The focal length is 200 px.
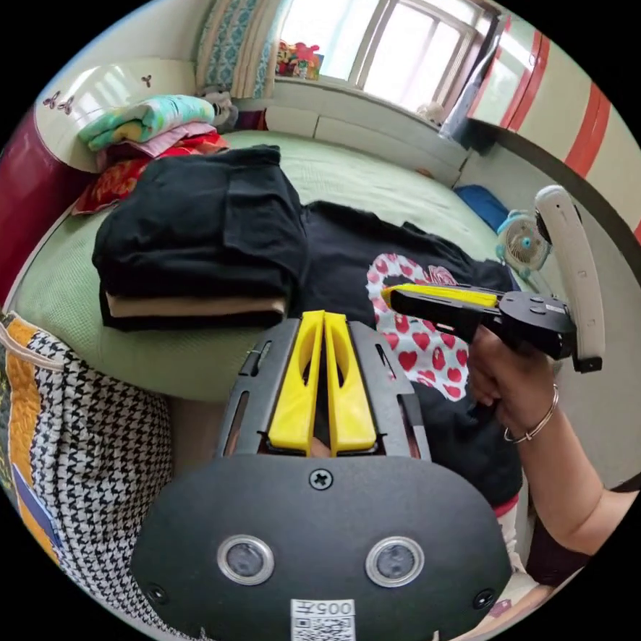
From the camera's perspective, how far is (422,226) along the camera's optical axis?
0.783 metres

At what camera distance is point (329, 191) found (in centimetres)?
74.6

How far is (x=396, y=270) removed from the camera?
0.572m

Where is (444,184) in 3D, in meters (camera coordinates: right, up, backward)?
(1.475, 1.651, -1.849)

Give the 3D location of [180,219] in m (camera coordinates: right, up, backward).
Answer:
(-0.238, 0.171, -0.274)

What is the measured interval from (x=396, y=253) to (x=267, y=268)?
1.465 feet

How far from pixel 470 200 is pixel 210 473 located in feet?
8.203

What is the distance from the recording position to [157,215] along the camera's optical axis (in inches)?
9.66

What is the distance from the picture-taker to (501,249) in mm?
918

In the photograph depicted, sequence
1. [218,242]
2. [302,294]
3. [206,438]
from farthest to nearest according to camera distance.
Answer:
[206,438]
[302,294]
[218,242]

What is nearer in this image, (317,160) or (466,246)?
(466,246)

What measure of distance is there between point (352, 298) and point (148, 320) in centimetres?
42.3

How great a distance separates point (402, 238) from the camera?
25.39 inches

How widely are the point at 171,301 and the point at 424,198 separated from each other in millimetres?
1483

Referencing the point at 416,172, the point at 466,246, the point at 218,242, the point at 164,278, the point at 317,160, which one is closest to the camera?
the point at 164,278

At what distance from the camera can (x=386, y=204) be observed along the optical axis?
0.814 meters

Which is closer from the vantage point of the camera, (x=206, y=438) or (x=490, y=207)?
(x=206, y=438)

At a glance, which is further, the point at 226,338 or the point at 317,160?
the point at 317,160

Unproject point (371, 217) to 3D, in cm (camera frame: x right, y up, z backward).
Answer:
(16.5, 33.9, -60.8)

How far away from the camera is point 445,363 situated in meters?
0.444

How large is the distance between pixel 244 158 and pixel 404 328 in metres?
0.572

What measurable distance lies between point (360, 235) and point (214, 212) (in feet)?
1.455

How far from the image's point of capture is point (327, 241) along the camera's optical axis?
0.549 m
